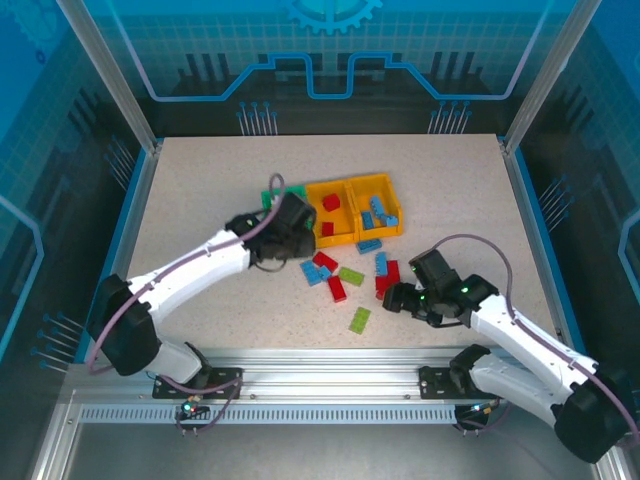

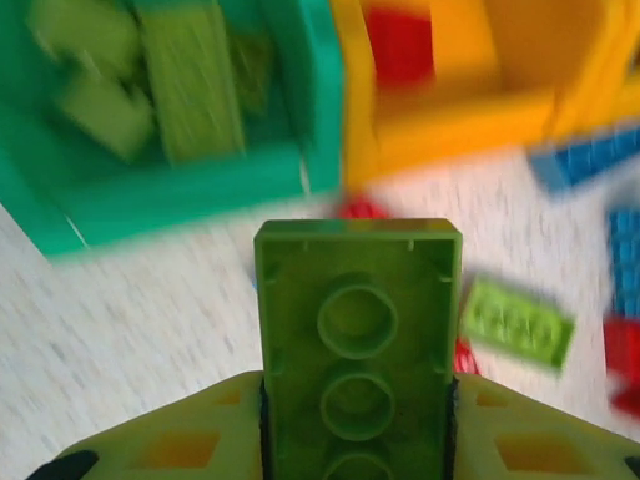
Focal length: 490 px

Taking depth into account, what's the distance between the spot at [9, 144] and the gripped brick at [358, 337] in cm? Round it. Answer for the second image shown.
14 cm
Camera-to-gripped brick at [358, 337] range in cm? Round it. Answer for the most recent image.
8 cm
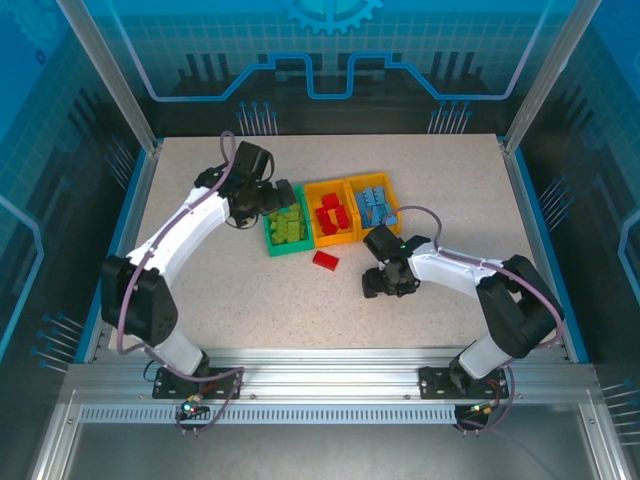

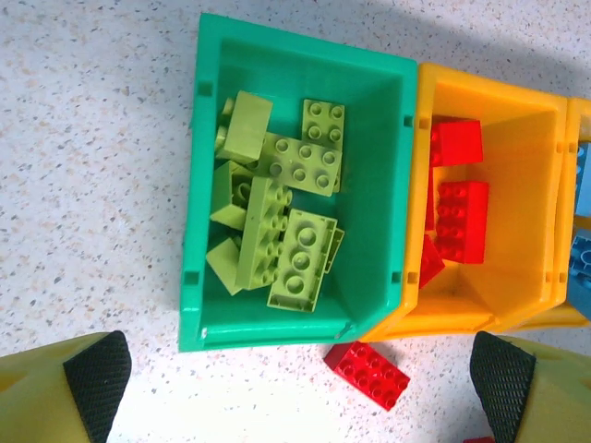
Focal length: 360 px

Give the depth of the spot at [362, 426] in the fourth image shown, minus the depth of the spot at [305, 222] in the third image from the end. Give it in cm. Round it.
21 cm
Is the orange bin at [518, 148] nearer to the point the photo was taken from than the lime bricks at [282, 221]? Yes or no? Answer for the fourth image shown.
no
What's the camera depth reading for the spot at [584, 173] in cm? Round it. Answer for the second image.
24 cm
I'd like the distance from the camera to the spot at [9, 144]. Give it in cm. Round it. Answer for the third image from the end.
16 cm
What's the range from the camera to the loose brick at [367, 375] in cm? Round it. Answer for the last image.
27 cm
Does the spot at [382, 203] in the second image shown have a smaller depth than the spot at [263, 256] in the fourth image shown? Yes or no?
no
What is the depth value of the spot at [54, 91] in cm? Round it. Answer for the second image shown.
20 cm
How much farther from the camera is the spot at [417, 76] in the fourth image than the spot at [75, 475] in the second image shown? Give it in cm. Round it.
15 cm
